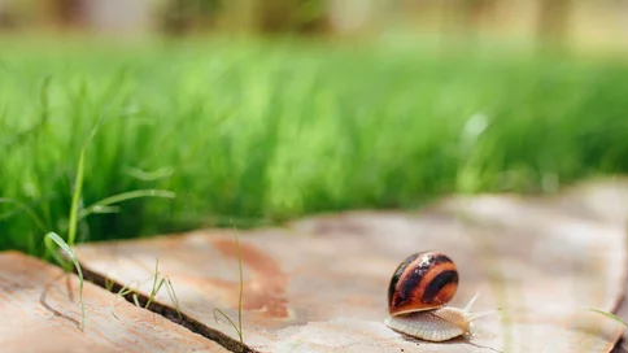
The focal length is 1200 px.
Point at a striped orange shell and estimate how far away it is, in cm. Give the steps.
Location: (422, 283)
Opposite edges: (389, 304), (453, 264)
Size in pixels = √((453 − 389)² + (304 − 264)²) = 75 px
Real size ≈ 3.6 cm
Depth = focal length × real size ÷ size in pixels = 1200 × 3.6 ÷ 75 = 57.6 cm
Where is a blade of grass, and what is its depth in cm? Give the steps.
Location: (81, 277)
Opposite edges: (52, 231), (83, 328)
Size in pixels = √((83 − 52)² + (328 − 231)²) = 102 px
Real size ≈ 4.9 cm
Depth = focal length × real size ÷ size in pixels = 1200 × 4.9 ÷ 102 = 57.6 cm
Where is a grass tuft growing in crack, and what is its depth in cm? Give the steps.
Location: (152, 295)
Opposite edges: (105, 287), (175, 293)
Size in pixels = √((175 − 105)² + (293 − 287)²) = 70 px
Real size ≈ 3.3 cm
Depth = focal length × real size ÷ size in pixels = 1200 × 3.3 ÷ 70 = 56.6 cm
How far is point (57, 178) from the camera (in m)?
0.64
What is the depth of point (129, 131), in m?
0.72
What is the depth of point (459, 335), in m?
0.55
